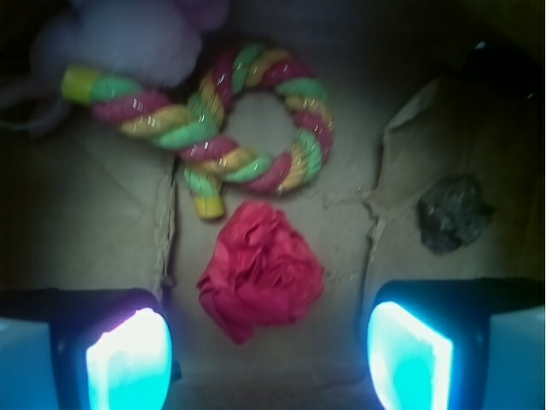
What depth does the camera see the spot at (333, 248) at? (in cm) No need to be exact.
15 centimetres from the camera.
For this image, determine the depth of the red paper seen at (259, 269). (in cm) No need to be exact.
11 centimetres or so.
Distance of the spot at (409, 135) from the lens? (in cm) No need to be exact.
Its depth is about 14 centimetres.
